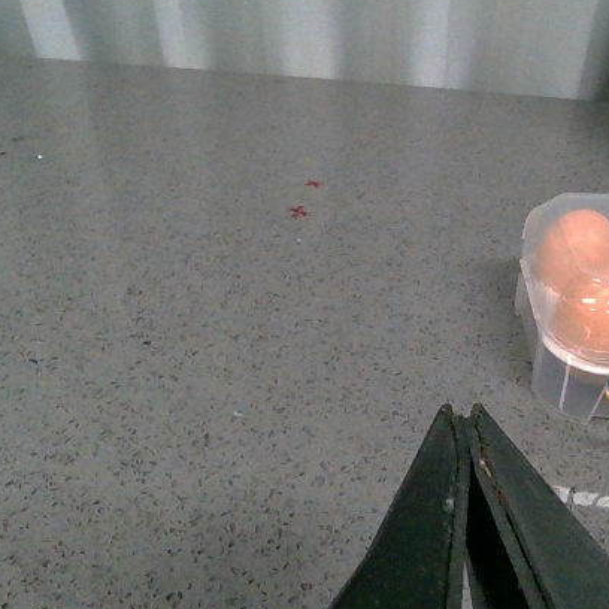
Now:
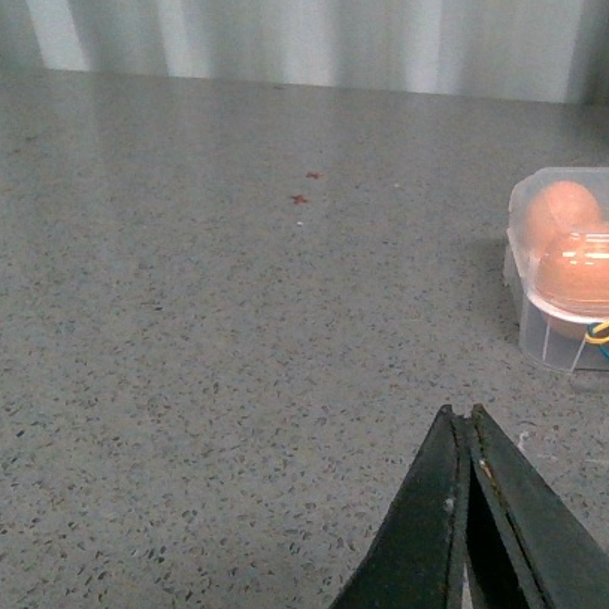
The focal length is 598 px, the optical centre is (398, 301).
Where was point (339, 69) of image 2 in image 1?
[341, 61]
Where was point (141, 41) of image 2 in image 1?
[135, 30]
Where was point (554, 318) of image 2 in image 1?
[572, 367]
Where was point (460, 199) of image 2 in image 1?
[468, 212]
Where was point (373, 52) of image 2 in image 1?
[378, 44]
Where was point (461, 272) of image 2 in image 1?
[470, 299]
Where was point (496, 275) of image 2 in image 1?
[506, 303]
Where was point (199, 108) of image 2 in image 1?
[195, 104]
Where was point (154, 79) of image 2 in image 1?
[150, 71]
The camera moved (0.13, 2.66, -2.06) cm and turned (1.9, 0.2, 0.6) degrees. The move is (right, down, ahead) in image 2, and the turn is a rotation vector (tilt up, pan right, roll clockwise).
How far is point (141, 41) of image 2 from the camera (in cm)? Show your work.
Same point in image 1: (135, 30)
Lens distortion: small
Without the rotation = (135, 30) rotated by (-1.9, -0.2, -0.6) degrees = (134, 56)
Disparity in y = 56 - 41 = 15 px
Pixels from centre = 56 - 301 = -245 px
Depth = (focal length · move down - pixels from centre · move ahead) / disparity = (598 · 2.66 - (-245) · (-2.06)) / 15 = (1590.68 - 504.7) / 15 = 1085.98 / 15 = 72.4 cm
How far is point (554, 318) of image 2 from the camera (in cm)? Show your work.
Same point in image 1: (572, 367)
Lens distortion: small
Without the rotation = (572, 367) rotated by (-1.9, -0.2, -0.6) degrees = (571, 385)
Disparity in y = 385 - 318 = 67 px
Pixels from centre = 385 - 301 = 84 px
Depth = (focal length · move down - pixels from centre · move ahead) / disparity = (598 · 2.66 - 84 · (-2.06)) / 67 = (1590.68 - (-173.04)) / 67 = 1763.72 / 67 = 26.3 cm
